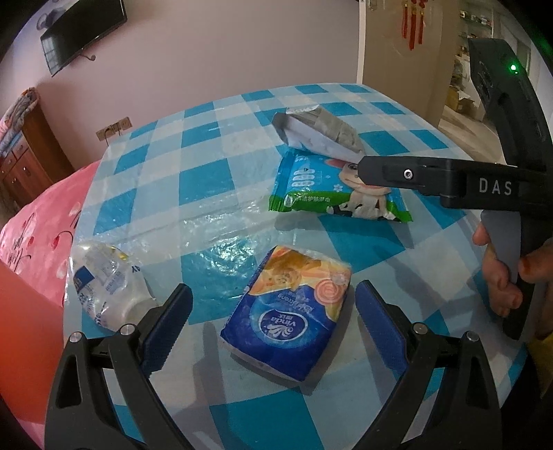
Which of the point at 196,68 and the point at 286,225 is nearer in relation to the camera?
the point at 286,225

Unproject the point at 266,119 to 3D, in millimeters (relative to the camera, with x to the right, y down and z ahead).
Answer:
(-10, -150, 274)

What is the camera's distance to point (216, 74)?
1029 millimetres

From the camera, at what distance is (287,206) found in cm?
15.5

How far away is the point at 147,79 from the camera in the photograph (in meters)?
0.922

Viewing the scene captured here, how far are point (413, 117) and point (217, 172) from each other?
36.4 centimetres

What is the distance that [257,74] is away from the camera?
1079 millimetres

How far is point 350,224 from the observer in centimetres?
16.1

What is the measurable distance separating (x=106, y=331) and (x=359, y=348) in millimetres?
182

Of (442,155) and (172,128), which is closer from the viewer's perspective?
(442,155)

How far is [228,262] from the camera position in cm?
14.7

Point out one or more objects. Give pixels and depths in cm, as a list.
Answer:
- blue-checked cloth [214, 180]: 20.0 cm

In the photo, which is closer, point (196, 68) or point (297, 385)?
point (297, 385)

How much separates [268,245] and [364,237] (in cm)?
7.4

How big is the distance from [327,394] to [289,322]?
52mm

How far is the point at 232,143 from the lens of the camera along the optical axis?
0.241 metres

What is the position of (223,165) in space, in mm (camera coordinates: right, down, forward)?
(-53, -64, 214)

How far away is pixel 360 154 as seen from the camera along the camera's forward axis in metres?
0.157
